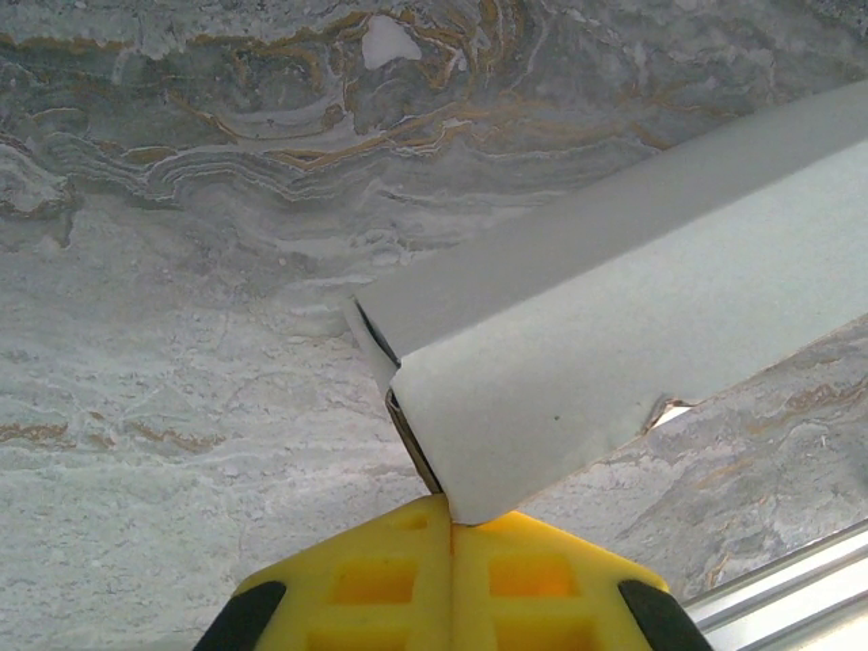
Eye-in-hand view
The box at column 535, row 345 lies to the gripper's right.
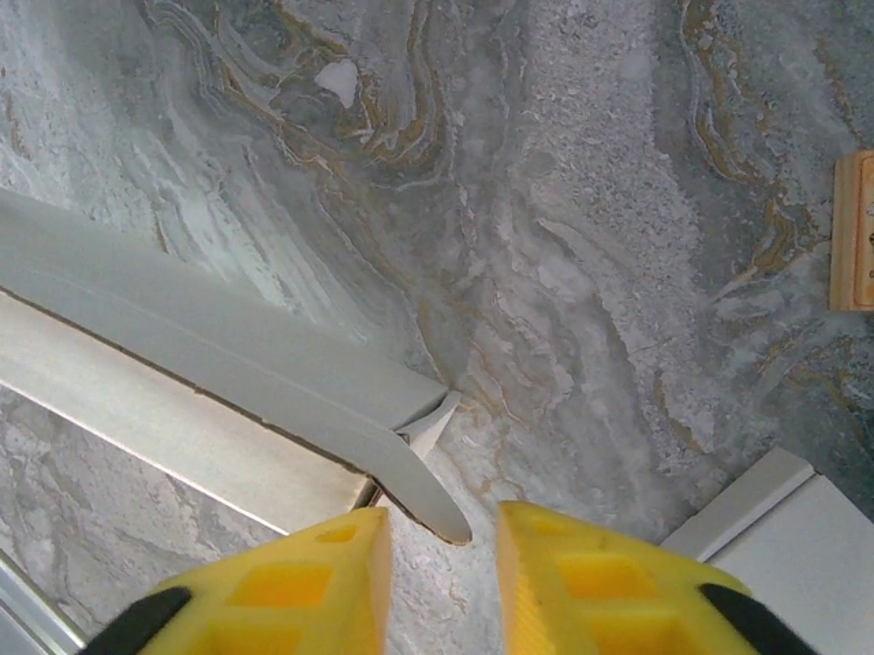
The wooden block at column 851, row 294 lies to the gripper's right.
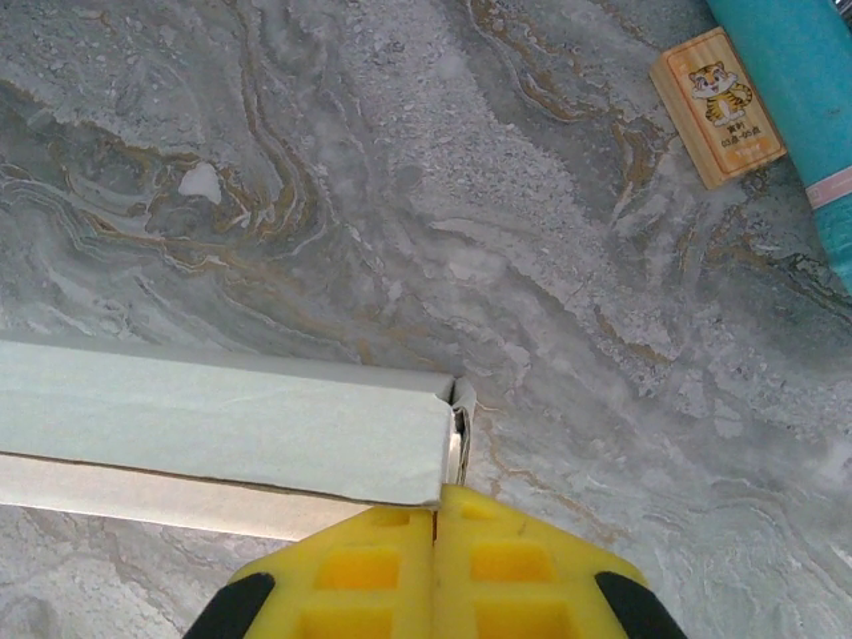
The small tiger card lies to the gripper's right.
